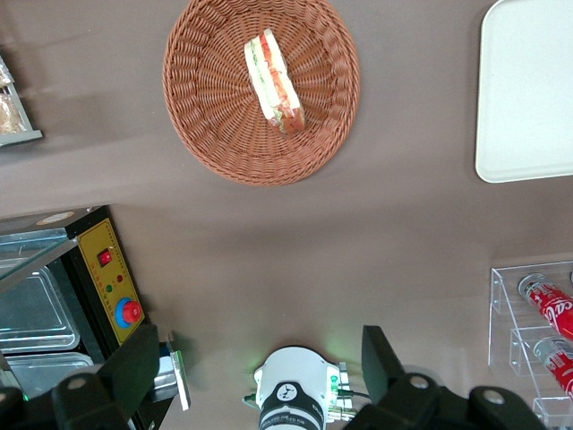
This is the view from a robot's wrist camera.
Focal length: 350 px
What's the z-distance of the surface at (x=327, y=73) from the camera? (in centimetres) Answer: The surface at (x=327, y=73) sits about 52.9 centimeters away.
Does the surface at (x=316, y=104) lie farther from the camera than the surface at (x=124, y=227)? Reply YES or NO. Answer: NO
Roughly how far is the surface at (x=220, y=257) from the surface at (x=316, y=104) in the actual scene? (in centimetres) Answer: That's roughly 33.8 centimeters.
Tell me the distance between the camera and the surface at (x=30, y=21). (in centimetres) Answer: It's roughly 55.7 centimeters from the lens.
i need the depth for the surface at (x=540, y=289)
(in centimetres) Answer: 58.4 centimeters, roughly.
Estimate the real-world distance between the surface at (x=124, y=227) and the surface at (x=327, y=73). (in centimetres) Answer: About 47.2 centimeters.
